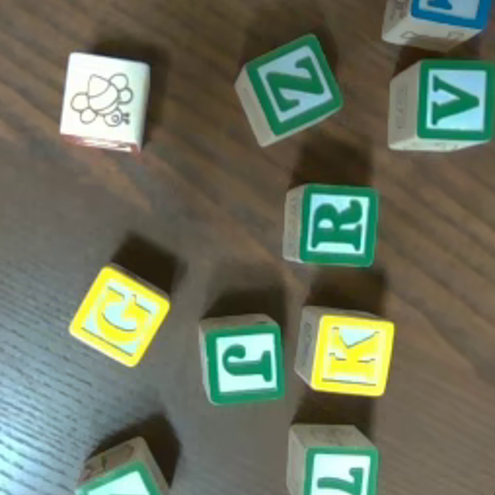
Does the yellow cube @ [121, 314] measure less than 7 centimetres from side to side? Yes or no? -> yes
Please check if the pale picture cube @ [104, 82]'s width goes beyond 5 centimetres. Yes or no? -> no
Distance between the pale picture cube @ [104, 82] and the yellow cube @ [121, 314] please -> 8.7 centimetres
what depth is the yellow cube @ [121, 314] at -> 24.6 centimetres
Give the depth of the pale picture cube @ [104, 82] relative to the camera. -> 23.6 centimetres
